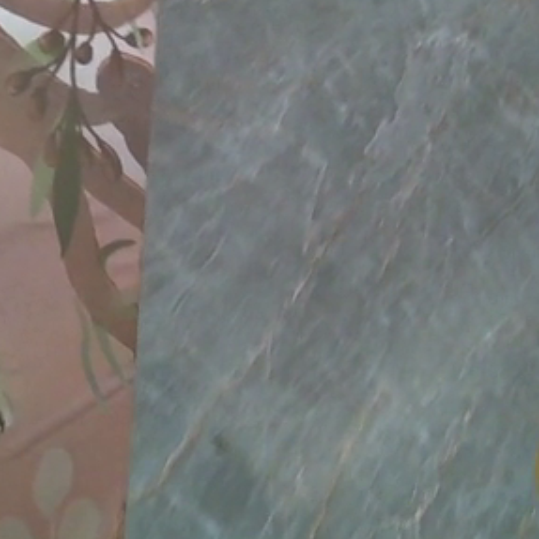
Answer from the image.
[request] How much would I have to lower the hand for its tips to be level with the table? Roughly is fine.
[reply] 0.11 meters
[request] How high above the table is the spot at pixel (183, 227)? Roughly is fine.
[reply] 0.00 meters
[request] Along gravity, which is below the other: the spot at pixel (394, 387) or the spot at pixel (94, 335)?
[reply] the spot at pixel (394, 387)
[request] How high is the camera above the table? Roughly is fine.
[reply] 0.20 meters
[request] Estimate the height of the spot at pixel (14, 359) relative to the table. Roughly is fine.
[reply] 0.08 meters
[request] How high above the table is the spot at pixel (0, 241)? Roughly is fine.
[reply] 0.08 meters
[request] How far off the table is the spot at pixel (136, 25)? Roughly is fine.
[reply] 0.08 meters
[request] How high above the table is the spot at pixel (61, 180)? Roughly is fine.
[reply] 0.08 meters
